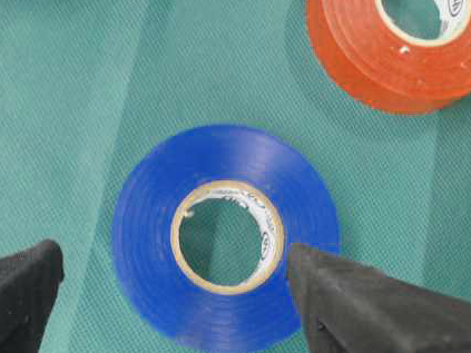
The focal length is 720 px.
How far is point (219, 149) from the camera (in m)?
0.236
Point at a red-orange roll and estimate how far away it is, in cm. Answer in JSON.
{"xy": [395, 71], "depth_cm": 24.8}
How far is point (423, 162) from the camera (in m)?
0.265
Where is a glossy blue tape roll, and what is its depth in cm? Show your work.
Position in the image: (239, 164)
Edge pixels: (170, 338), (272, 136)
Size in the image = sqrt((272 - 170)**2 + (338 - 136)**2) = 226 px
Actual size ~ 7.4 cm
Distance = focal length * actual size / size in the image = 720 * 7.4 / 226 = 23.6 cm
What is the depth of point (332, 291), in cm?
12.7
